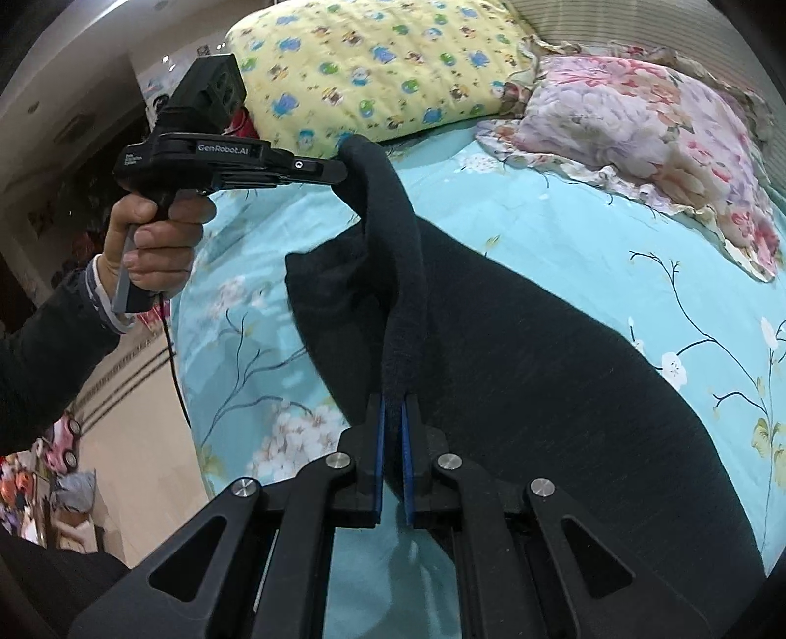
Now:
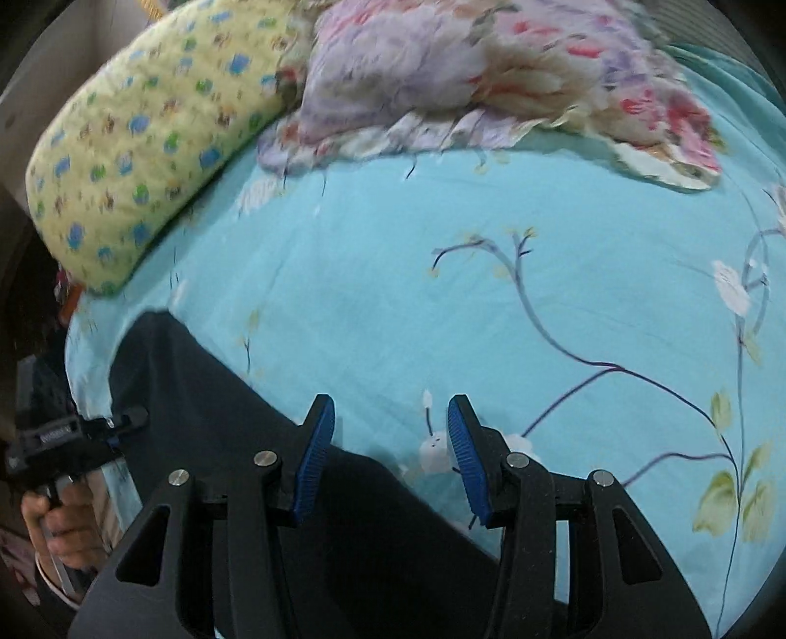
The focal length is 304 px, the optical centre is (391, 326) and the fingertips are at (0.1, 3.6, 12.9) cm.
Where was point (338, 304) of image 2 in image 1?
[573, 256]
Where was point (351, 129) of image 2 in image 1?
[563, 156]
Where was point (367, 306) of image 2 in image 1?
[594, 264]
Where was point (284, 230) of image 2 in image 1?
[514, 198]
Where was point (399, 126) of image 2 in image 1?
[606, 171]
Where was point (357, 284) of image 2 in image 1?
[586, 250]
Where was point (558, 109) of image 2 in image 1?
[696, 205]
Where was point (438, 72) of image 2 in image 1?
[638, 149]
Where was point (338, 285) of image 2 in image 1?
[573, 246]
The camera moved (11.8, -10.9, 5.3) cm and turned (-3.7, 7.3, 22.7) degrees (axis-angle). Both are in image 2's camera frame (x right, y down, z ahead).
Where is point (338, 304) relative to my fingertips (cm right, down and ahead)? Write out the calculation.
Same point in image 1: (573, 256)
Lens distortion: too large to triangulate
Depth by eye: about 17.6 cm
Right of the camera = (x - centre x) * depth / focal length = (338 - 391) * 17.6 / 304 = -3.1 cm
Down from the camera = (y - centre y) * depth / focal length = (304 - 326) * 17.6 / 304 = -1.3 cm
Offset = (right, down, depth) - fingertips = (-3.1, -1.3, 17.6) - (0.1, 3.6, 12.9) = (-3.2, -4.9, 4.7) cm
Would the fingertips close on that exact spot? no
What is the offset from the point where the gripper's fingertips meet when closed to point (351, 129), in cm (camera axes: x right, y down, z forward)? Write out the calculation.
Same point in image 1: (563, 156)
Lens distortion: too large to triangulate
Depth by eye: about 24.3 cm
Right of the camera: about -3.7 cm
Down from the camera: about -18.7 cm
Offset = (right, down, depth) - fingertips = (-3.7, -18.7, 24.3) - (0.1, 3.6, 12.9) = (-3.8, -22.3, 11.4) cm
Would the fingertips close on that exact spot? no
